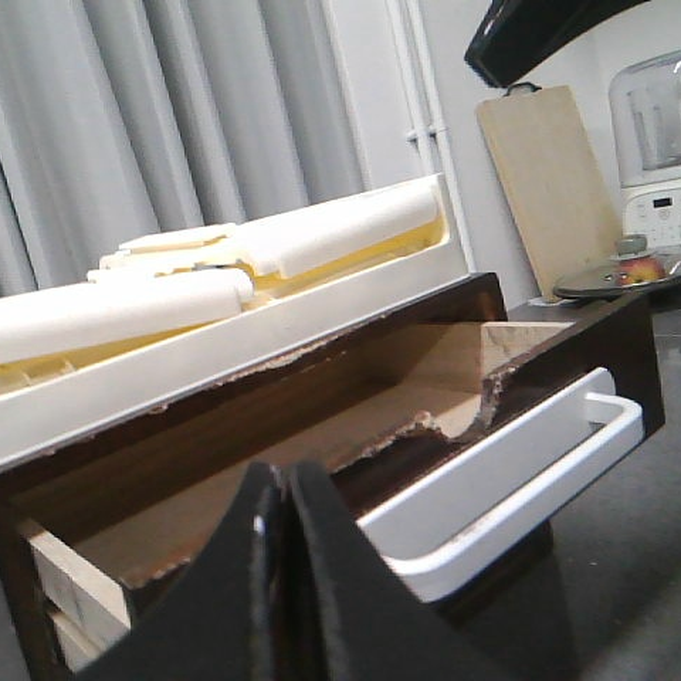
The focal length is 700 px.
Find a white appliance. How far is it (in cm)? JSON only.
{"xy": [673, 100], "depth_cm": 125.6}
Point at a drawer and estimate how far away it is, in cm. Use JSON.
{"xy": [481, 412], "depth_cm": 30.4}
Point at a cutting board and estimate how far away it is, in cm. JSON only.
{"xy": [566, 219], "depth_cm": 134.4}
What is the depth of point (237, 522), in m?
0.090
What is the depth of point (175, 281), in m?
0.353
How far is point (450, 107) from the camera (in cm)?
123.1
